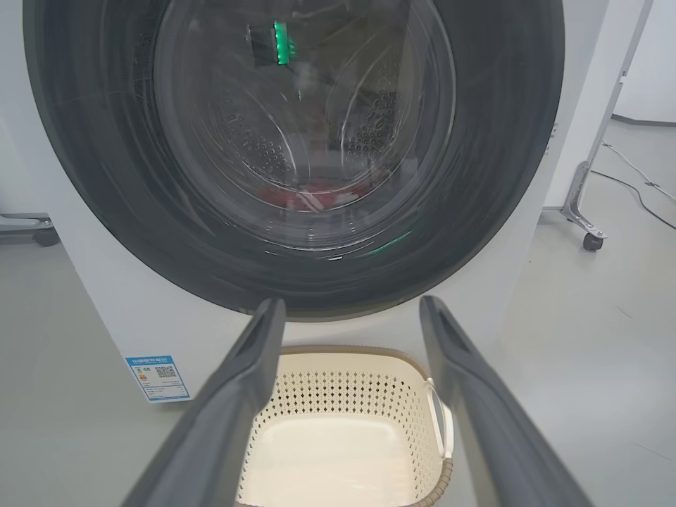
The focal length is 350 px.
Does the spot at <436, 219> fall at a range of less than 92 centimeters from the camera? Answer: Yes.
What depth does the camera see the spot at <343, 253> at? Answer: 42.4 centimeters.
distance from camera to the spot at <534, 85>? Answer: 32.6 centimeters.
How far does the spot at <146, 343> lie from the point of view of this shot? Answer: 49.2 centimeters.
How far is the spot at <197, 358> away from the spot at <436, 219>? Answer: 40.0 centimeters.
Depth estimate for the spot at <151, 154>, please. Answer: 36.5 centimeters.
